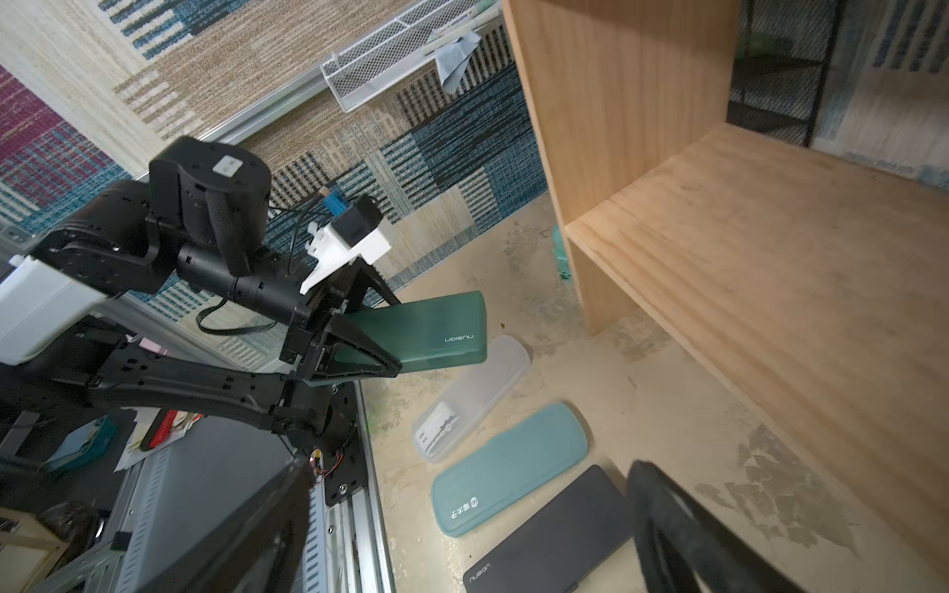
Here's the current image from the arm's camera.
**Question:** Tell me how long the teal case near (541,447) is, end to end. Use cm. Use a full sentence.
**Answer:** Based on the photo, the length of the teal case near (541,447) is estimated at 22.5 centimetres.

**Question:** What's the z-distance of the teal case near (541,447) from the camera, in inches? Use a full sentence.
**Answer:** From where the picture was taken, the teal case near (541,447) is about 17.3 inches away.

